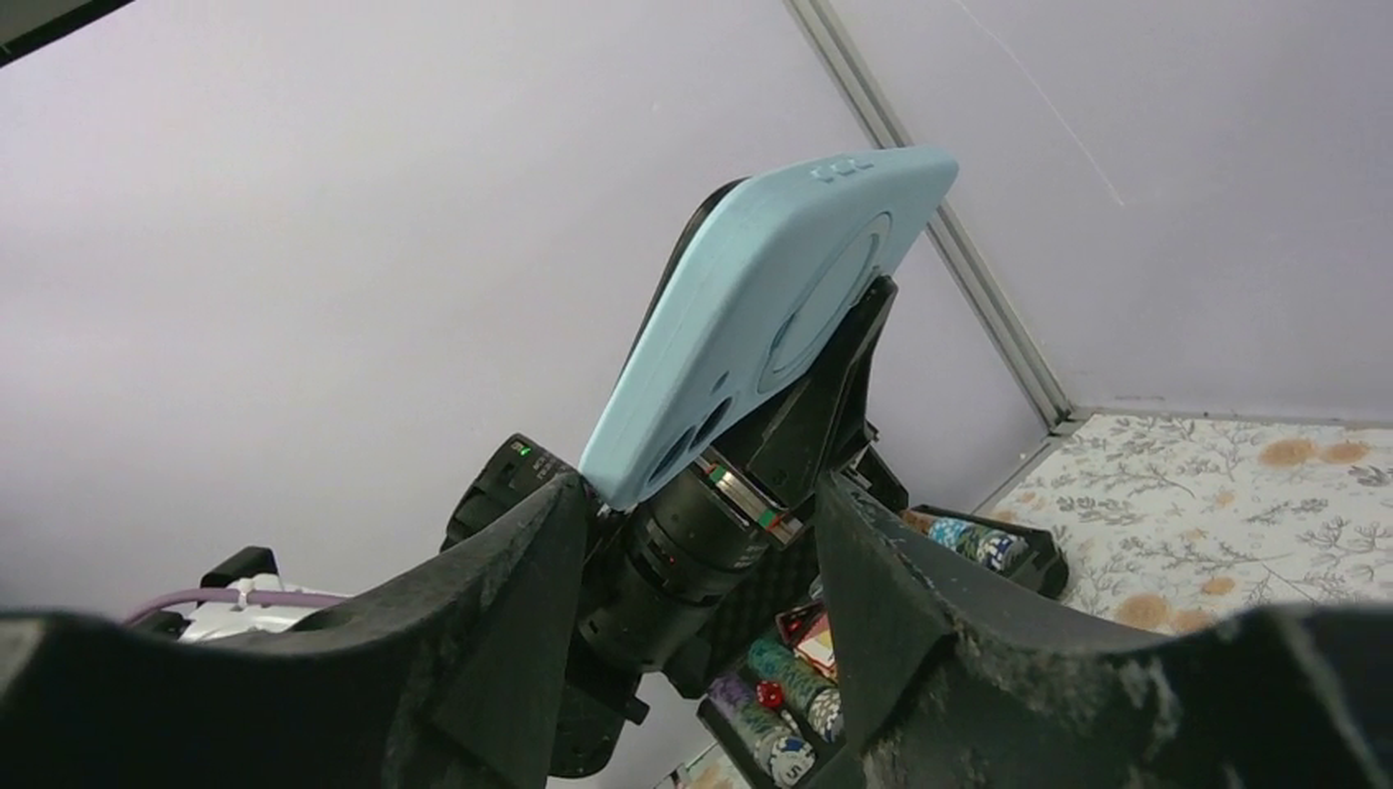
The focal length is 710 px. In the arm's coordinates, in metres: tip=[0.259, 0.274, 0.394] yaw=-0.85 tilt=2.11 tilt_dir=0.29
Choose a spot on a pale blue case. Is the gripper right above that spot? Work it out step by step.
Pale blue case: pixel (815, 226)
Going straight down, the gripper lands at: (699, 490)
Offset right in the picture ≈ 0.047 m
Offset up in the picture ≈ -0.010 m (measured parallel to the ground, though from here the point appears above the landing spot)
Picture right, in the arm's axes = (cos(yaw), sin(yaw)) = (cos(-0.85), sin(-0.85)) = (0.660, -0.751)
Picture up, in the arm's axes = (-sin(yaw), cos(yaw)) = (0.751, 0.660)
Move = offset right * picture right + offset up * picture up = 0.047 * (0.660, -0.751) + (-0.010) * (0.751, 0.660) = (0.024, -0.042) m
Goal = tip + move = (0.259, 0.274) + (0.024, -0.042) = (0.283, 0.232) m
Length of the move = sqrt(0.024^2 + (-0.042)^2) = 0.048 m
Lined up (within 0.02 m)? 0.048 >= 0.02, so no
